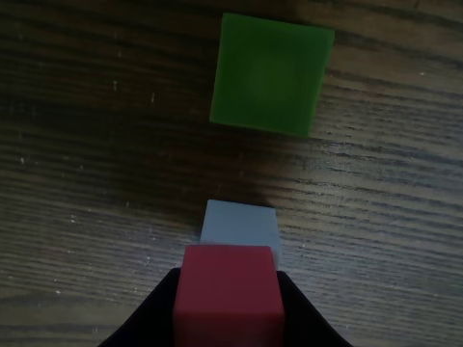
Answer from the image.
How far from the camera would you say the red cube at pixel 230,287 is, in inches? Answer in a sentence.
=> The z-distance from the camera to the red cube at pixel 230,287 is 3.1 inches.
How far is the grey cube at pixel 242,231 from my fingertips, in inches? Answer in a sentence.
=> Measured from the fingertips, the grey cube at pixel 242,231 is 0.8 inches away.
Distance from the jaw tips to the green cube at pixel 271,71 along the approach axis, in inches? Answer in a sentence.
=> In the gripper's forward direction, the gap from the tips to the green cube at pixel 271,71 measures 0.3 inches.
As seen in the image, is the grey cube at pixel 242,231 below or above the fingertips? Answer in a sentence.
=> The grey cube at pixel 242,231 appears above the fingertips in the image.
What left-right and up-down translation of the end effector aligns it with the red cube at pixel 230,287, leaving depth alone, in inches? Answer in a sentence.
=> Pointing the fingers straight at the red cube at pixel 230,287 calls for a shift of 0.1 inches right and 0.6 inches up.
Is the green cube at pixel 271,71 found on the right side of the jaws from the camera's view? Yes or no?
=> Yes
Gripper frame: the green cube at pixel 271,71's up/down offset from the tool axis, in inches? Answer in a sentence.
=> The gripper-frame vertical offset from the gripper line to the green cube at pixel 271,71 comes out to 2.5 inches up.
